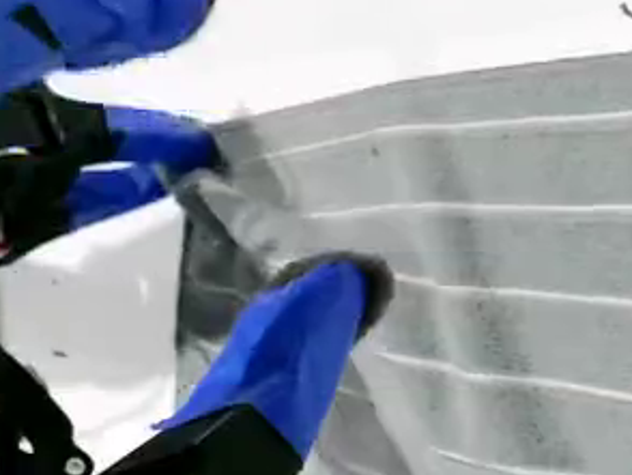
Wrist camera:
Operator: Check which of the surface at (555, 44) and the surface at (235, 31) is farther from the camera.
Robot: It would be the surface at (235, 31).
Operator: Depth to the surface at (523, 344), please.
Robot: Somewhere near 26.6 cm.
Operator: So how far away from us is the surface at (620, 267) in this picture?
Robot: Approximately 24.3 cm.
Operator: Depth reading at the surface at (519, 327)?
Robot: 26.6 cm or so.
